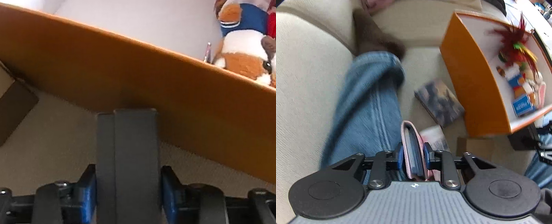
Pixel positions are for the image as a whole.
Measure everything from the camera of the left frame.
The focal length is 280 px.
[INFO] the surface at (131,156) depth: 12.0 centimeters.
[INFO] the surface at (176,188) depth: 10.3 centimeters.
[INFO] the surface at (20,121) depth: 21.0 centimeters.
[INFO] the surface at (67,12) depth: 24.5 centimeters.
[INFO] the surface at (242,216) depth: 8.6 centimeters.
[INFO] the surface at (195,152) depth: 18.2 centimeters.
